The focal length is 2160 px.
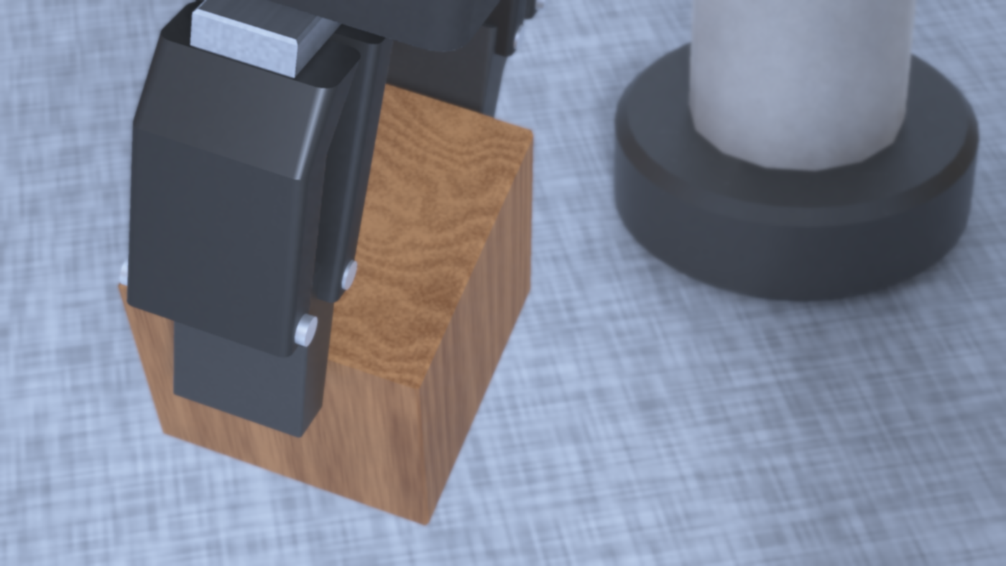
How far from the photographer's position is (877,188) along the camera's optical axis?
2.120ft

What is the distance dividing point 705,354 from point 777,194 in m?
0.05

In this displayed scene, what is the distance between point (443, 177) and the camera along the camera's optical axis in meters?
0.35

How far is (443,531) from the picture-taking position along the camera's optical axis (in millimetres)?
583

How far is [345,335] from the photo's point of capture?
0.34 metres

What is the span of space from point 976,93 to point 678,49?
114 mm

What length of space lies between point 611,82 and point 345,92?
477mm

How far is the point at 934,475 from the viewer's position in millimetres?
596

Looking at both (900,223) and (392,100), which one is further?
(900,223)

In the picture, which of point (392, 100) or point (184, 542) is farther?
point (184, 542)

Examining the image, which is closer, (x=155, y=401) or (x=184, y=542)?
(x=155, y=401)

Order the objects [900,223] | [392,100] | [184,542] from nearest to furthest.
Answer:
[392,100]
[184,542]
[900,223]

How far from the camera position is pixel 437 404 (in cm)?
35.4

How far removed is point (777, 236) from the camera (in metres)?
0.64

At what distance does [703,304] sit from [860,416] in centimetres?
6.8

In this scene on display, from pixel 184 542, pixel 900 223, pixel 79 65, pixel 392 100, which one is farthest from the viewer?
pixel 79 65

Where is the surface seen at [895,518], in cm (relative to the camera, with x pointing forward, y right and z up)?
(58.3, 10.6, -6.4)

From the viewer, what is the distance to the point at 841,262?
64.7 cm

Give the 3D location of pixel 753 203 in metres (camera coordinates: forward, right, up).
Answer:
(0.642, 0.074, 0.024)

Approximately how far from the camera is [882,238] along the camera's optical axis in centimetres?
64.6

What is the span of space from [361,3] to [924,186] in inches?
15.34

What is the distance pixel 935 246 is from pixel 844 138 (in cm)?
4.5

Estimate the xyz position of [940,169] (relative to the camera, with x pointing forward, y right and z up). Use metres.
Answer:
(0.654, 0.132, 0.034)
